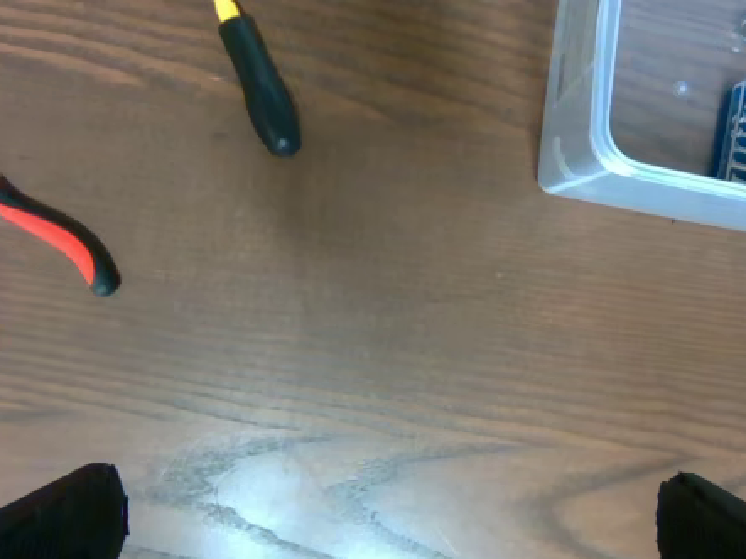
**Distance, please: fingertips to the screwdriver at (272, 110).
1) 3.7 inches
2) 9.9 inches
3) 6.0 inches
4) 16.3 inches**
2

